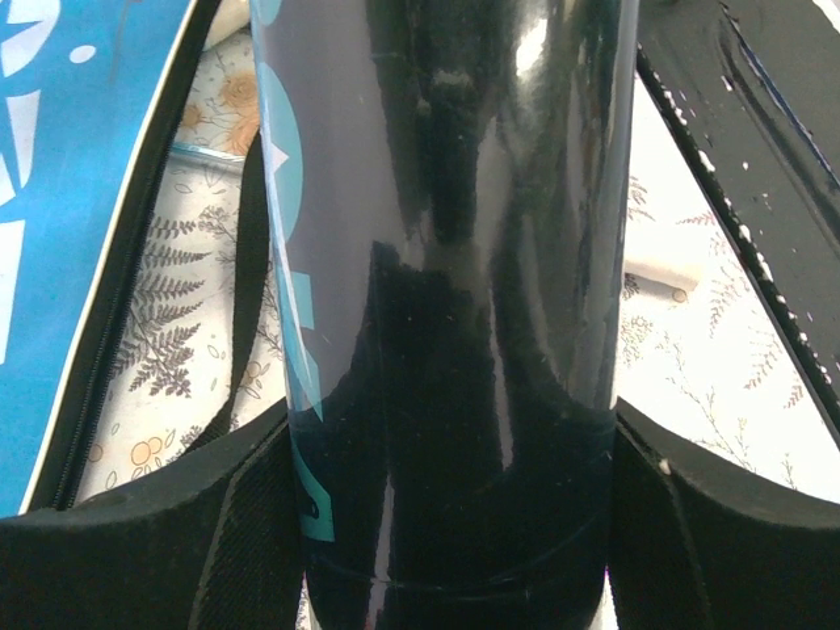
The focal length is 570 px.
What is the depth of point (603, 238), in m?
0.09
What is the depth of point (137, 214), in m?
0.29
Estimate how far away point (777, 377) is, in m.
0.28
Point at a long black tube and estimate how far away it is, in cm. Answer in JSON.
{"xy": [446, 134], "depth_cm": 7.5}
